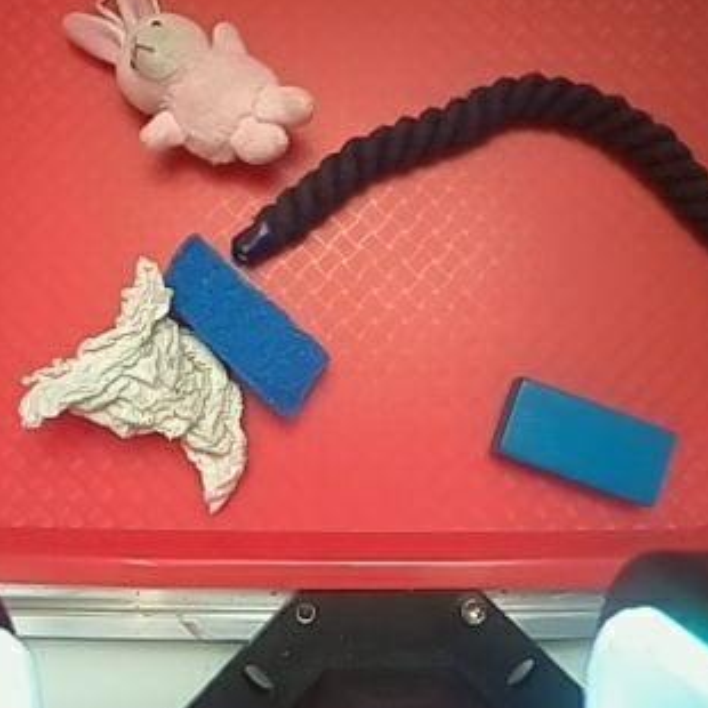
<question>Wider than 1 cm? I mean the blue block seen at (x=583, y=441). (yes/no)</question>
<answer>Yes.</answer>
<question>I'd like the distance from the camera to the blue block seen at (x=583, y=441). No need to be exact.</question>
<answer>28 cm.</answer>
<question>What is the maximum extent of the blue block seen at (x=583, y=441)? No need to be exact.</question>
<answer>7 cm.</answer>
